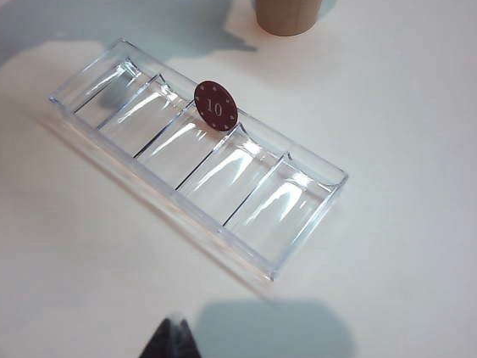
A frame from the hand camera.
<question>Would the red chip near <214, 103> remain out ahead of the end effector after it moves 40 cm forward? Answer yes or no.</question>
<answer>no</answer>
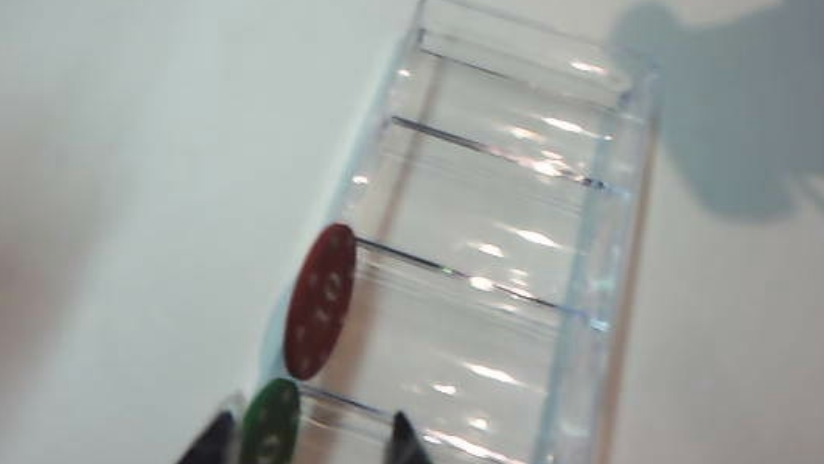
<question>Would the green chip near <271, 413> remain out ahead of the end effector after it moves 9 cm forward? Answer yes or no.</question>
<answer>no</answer>
